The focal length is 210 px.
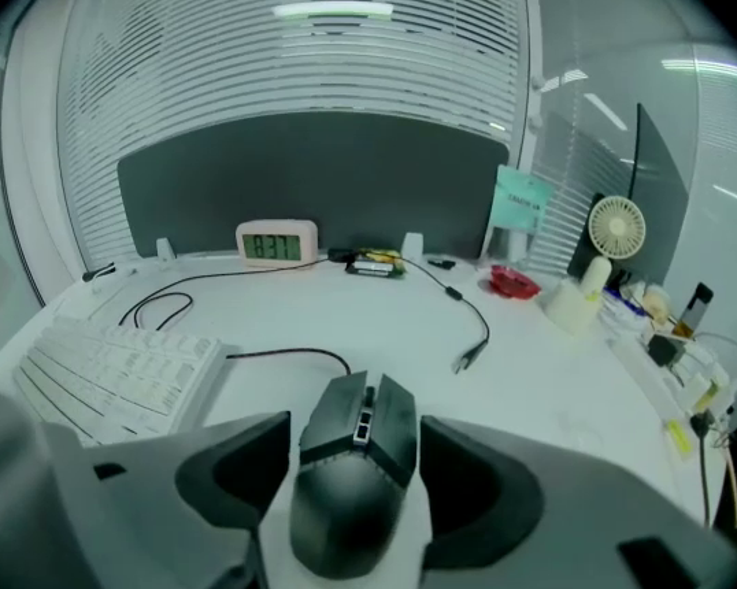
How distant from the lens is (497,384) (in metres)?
0.162

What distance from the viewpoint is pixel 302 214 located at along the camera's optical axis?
1.154 feet

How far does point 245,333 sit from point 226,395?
0.077 m

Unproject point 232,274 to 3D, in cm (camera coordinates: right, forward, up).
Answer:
(-22.7, 30.6, 3.7)

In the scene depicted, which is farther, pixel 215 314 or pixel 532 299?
pixel 532 299

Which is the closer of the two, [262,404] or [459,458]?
[459,458]

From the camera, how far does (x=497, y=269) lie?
1.200ft

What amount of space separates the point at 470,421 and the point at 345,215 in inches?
13.72

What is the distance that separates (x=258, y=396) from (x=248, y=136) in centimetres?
39.0

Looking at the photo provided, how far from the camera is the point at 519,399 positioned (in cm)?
14.7

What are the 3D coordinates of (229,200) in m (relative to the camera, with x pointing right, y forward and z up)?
(-0.252, 0.321, 0.178)

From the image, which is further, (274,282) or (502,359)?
(274,282)

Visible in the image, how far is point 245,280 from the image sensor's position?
0.966 feet

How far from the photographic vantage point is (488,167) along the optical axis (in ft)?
1.078

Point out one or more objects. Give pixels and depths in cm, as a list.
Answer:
- mouse (351,496): 6.5 cm

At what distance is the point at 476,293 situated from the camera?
314 mm

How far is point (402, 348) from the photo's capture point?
196mm

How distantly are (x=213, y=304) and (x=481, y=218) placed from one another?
18.86 inches
